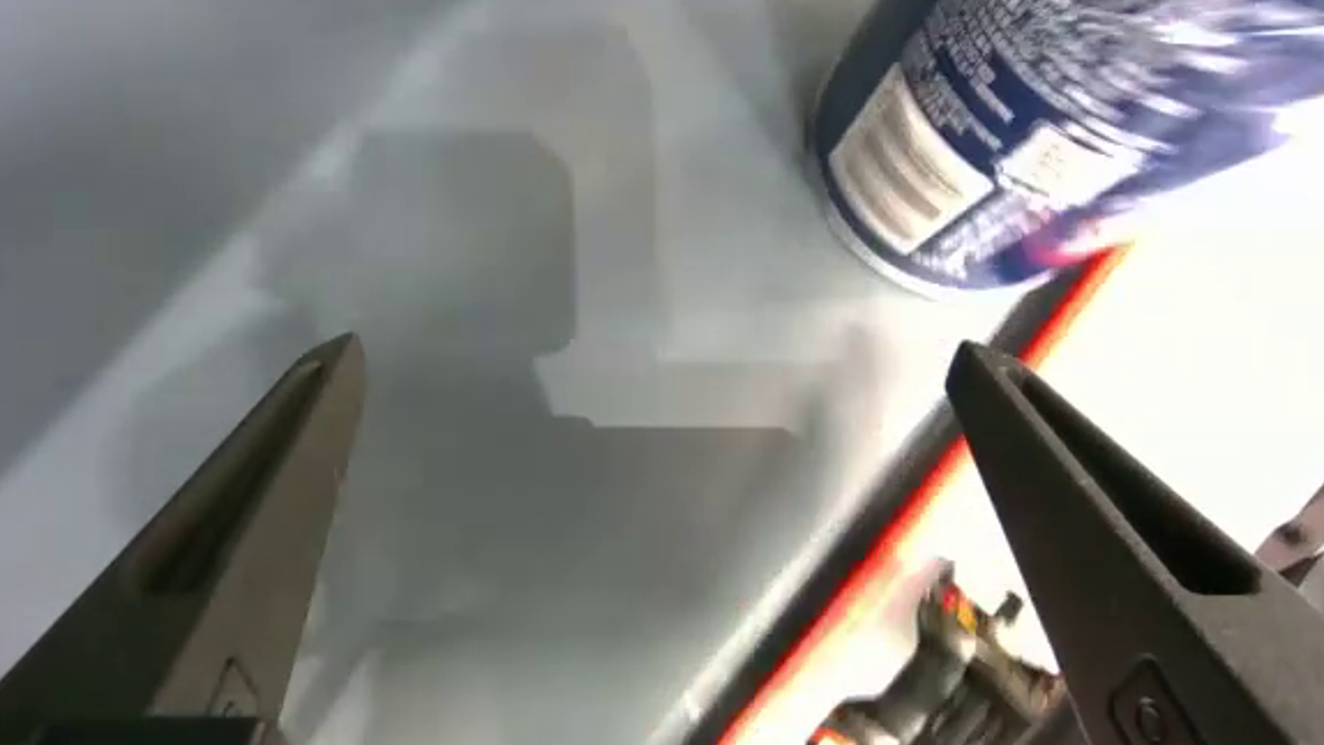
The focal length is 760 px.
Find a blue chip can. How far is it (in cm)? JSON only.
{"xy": [1043, 121], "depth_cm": 10.0}
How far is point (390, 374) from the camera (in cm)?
16.5
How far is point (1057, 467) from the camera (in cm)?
9.7
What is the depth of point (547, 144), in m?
0.172
